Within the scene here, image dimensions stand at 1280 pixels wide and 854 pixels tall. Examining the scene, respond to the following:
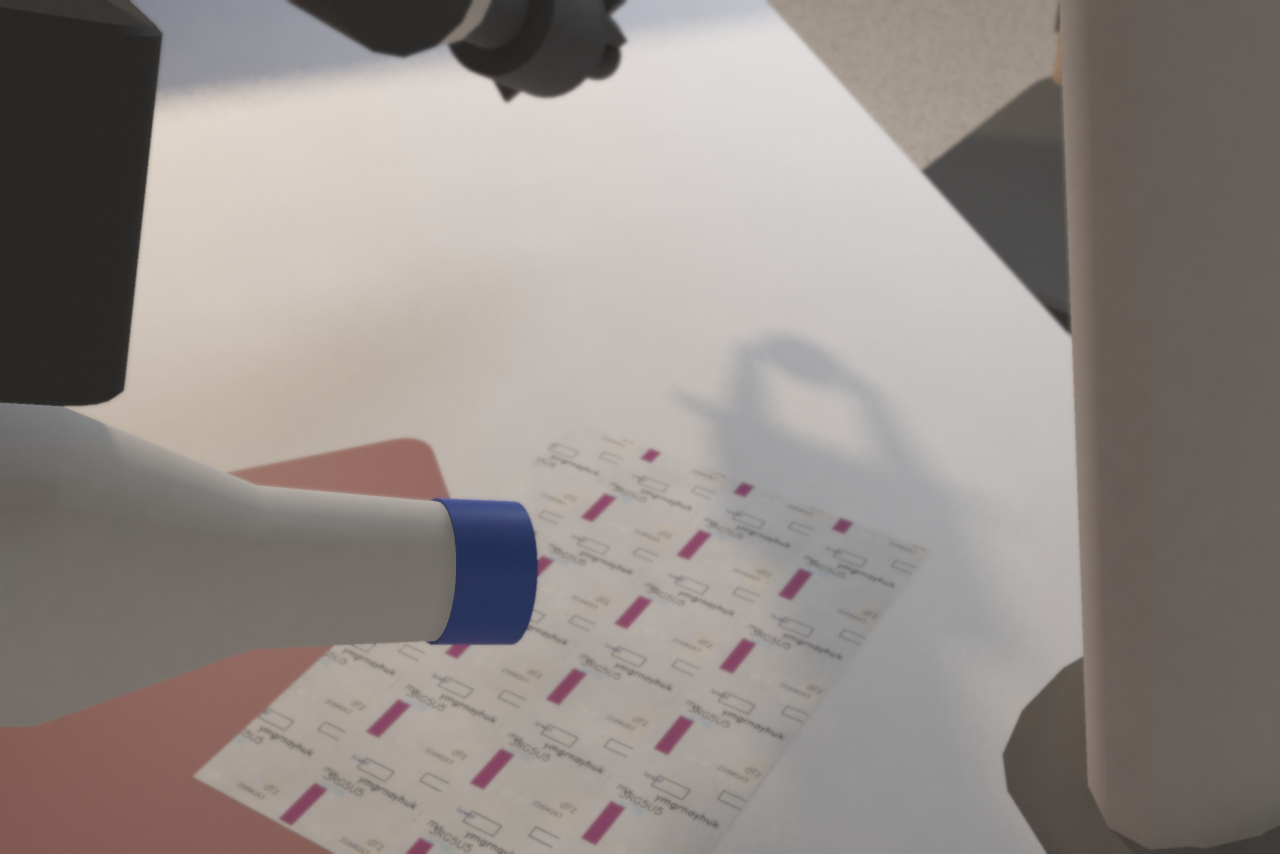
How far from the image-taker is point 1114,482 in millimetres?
370

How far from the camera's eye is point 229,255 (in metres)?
1.06

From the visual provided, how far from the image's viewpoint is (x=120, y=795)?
2.315 feet

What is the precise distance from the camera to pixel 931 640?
771mm

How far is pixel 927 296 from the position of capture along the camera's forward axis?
1009 mm

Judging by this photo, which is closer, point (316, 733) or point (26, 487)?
point (26, 487)

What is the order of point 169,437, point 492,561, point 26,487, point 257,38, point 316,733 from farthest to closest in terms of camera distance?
point 257,38, point 169,437, point 316,733, point 492,561, point 26,487

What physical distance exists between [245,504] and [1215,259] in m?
0.19

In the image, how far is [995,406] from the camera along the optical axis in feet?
3.01

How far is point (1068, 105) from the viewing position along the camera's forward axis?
1.068ft

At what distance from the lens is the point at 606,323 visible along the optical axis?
3.255ft

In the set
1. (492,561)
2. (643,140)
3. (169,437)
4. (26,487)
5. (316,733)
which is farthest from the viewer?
(643,140)

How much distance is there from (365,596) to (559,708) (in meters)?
0.43

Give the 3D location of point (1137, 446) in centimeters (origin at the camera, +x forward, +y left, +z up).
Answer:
(35.6, -10.7, -0.4)

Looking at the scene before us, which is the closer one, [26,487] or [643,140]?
[26,487]

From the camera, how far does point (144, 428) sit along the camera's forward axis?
0.92m

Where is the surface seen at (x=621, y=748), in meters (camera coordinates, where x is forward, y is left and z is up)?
(0.721, 0.008, -0.140)

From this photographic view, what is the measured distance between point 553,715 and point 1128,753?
35.4 cm

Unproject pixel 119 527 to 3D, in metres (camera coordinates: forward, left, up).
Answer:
(0.290, 0.091, -0.018)

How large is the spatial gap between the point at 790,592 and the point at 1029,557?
4.78 inches

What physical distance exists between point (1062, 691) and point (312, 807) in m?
0.35

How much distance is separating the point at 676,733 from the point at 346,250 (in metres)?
0.47

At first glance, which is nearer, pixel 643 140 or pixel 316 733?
pixel 316 733
